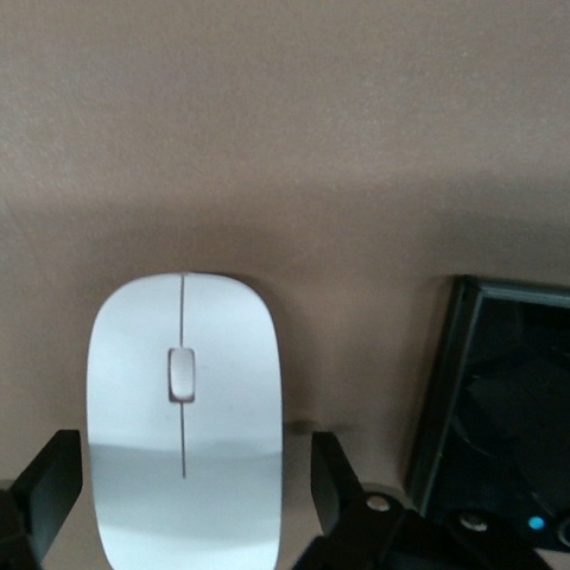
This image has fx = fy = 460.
Q1. How far do the arm's fingertips sit from the white mouse at column 183, row 405 in cm? Answer in a sentence.
A1. It measures 5.2 centimetres.

